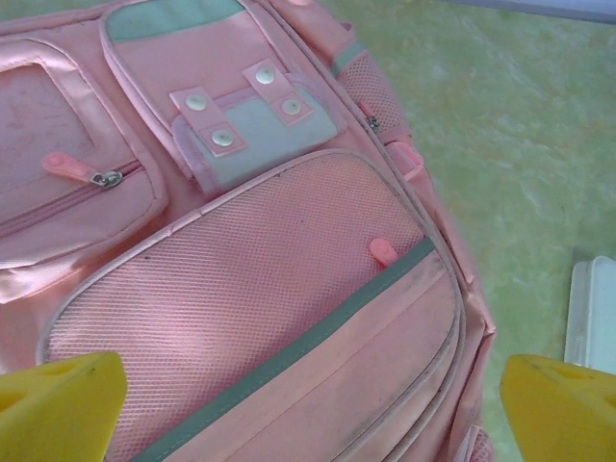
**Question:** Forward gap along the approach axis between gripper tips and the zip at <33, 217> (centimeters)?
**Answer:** approximately 11.2 centimeters

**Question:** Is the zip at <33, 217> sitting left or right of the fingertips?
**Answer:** left

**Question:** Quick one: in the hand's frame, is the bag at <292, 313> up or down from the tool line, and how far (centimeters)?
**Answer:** down 7.1 centimeters

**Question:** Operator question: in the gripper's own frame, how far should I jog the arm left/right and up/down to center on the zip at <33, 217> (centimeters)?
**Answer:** left 15.5 centimeters, down 2.2 centimeters

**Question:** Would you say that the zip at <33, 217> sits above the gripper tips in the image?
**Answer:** yes

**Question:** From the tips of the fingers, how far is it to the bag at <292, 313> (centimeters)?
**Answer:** approximately 11.9 centimeters

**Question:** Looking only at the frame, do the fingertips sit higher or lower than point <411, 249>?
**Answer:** lower

